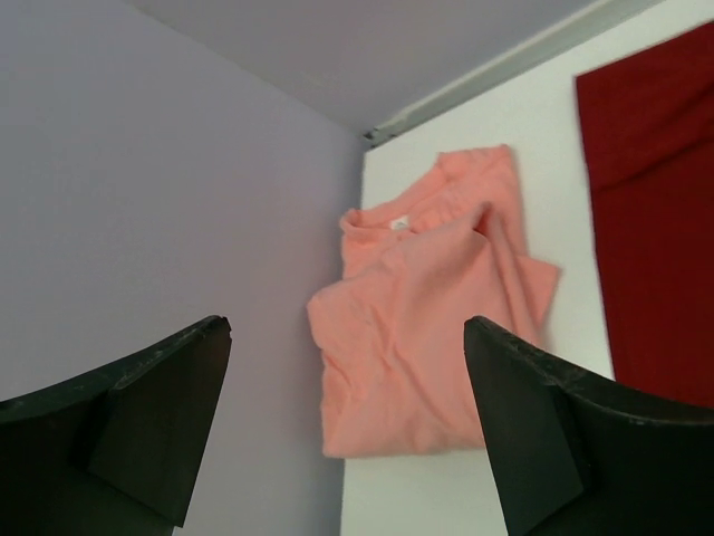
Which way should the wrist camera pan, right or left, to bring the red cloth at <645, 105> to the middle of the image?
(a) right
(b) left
a
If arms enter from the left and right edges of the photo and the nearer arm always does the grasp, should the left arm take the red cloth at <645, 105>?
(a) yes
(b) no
b
